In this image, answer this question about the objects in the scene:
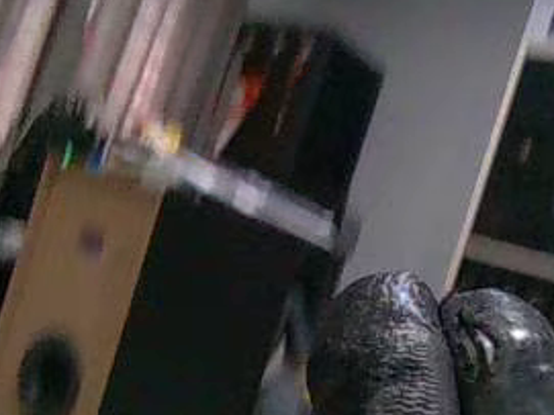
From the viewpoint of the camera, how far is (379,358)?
73 millimetres

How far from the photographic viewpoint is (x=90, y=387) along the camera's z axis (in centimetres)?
95.1

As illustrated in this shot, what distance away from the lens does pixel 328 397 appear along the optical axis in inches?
2.83

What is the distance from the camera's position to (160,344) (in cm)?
97.5

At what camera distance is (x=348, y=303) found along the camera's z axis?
8.6 cm

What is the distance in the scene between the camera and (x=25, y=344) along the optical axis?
1.04 metres

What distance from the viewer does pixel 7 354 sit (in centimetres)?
106.4
